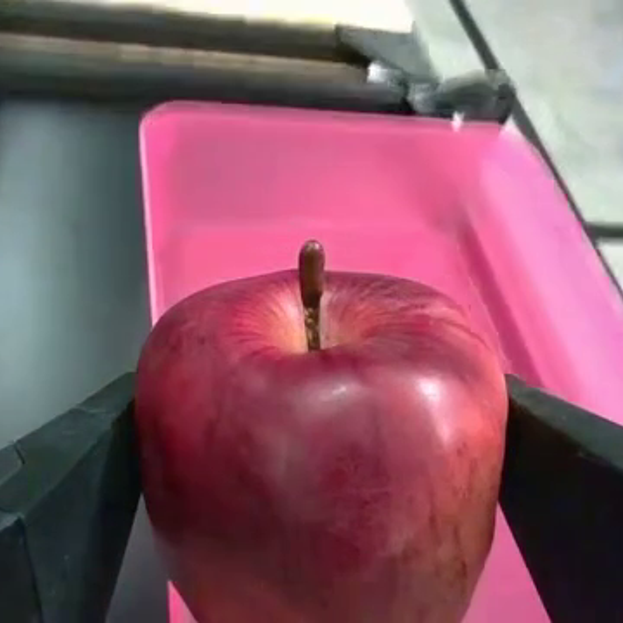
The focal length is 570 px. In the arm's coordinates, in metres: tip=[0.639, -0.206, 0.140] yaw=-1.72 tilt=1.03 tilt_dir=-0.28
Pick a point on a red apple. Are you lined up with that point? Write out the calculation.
Red apple: pixel (322, 433)
Where the gripper would land, going straight down: (328, 403)
Gap right in the image: about -0.010 m
Gap up in the image: about -0.021 m
Image right, in the arm's axes = (cos(yaw), sin(yaw)) = (cos(-1.72), sin(-1.72)) = (-0.149, -0.989)
Image up, in the arm's axes = (-sin(yaw), cos(yaw)) = (0.989, -0.149)
Move = gap right * image right + gap up * image up = -0.010 * (-0.149, -0.989) + (-0.021) * (0.989, -0.149) = (-0.019, 0.013) m
Goal = tip + move = (0.639, -0.206) + (-0.019, 0.013) = (0.620, -0.193) m
Distance to move = sqrt((-0.019)^2 + 0.013^2) = 0.023 m
Lined up (within 0.02 m)? 0.023 >= 0.02, so no
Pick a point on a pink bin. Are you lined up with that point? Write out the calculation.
Pink bin: pixel (414, 192)
Where the gripper would land, going straight down: (328, 403)
Gap right in the image: about 0.083 m
Gap up in the image: about 0.178 m
Image right, in the arm's axes = (cos(yaw), sin(yaw)) = (cos(-1.72), sin(-1.72)) = (-0.149, -0.989)
Image up, in the arm's axes = (-sin(yaw), cos(yaw)) = (0.989, -0.149)
Move = gap right * image right + gap up * image up = 0.083 * (-0.149, -0.989) + 0.178 * (0.989, -0.149) = (0.164, -0.109) m
Goal = tip + move = (0.639, -0.206) + (0.164, -0.109) = (0.803, -0.315) m
Distance to move = sqrt(0.164^2 + (-0.109)^2) = 0.197 m
Lined up (within 0.02 m)? 0.197 >= 0.02, so no
